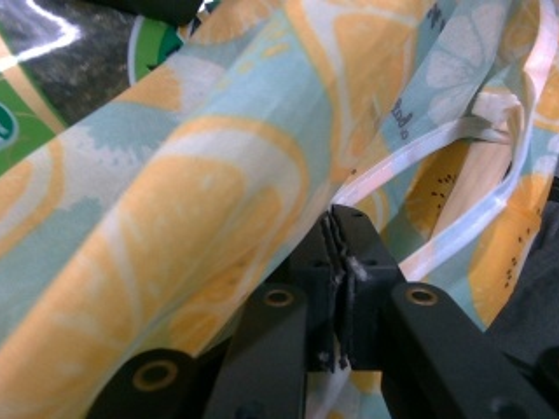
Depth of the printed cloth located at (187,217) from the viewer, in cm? 5.7
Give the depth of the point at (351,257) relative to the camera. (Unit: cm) 8.0
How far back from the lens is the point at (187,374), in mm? 56
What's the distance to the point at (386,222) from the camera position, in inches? 4.7
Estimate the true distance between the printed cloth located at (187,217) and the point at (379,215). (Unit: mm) 77
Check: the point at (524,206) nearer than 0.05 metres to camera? No.
